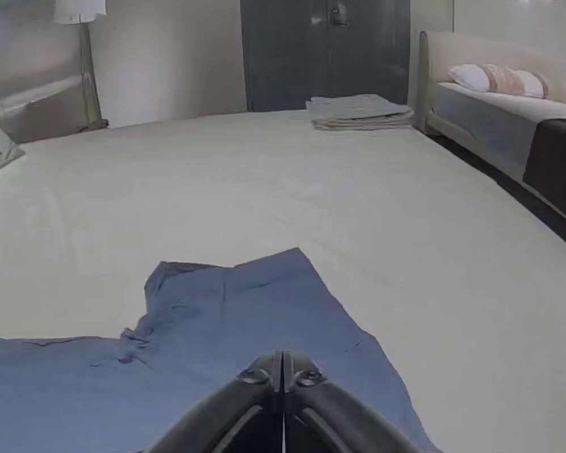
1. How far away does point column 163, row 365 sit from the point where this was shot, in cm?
About 24.2 cm
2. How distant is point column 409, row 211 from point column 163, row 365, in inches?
About 15.6 in
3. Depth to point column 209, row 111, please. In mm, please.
About 2646 mm
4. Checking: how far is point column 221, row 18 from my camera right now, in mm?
About 2246 mm
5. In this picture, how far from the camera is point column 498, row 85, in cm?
About 198.1 cm
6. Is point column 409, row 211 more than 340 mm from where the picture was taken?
Yep
